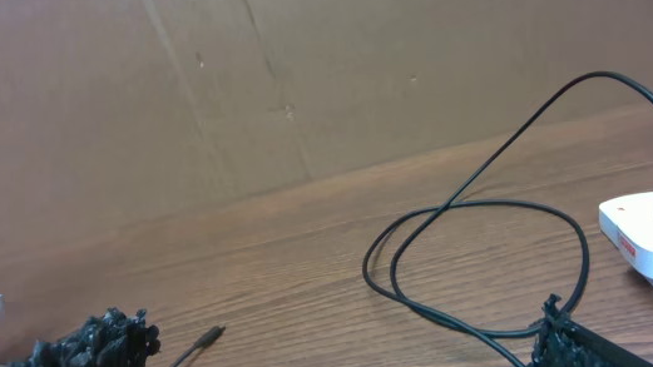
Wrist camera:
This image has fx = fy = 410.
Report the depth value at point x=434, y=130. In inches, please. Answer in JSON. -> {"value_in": 23.7}
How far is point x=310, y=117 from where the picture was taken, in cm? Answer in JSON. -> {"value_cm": 62.1}
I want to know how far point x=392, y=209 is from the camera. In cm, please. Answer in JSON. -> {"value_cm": 50.2}
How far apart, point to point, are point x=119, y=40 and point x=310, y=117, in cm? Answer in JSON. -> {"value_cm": 30.4}
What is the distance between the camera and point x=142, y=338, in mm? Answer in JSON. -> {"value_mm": 96}
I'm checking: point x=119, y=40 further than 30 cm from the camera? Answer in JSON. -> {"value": true}
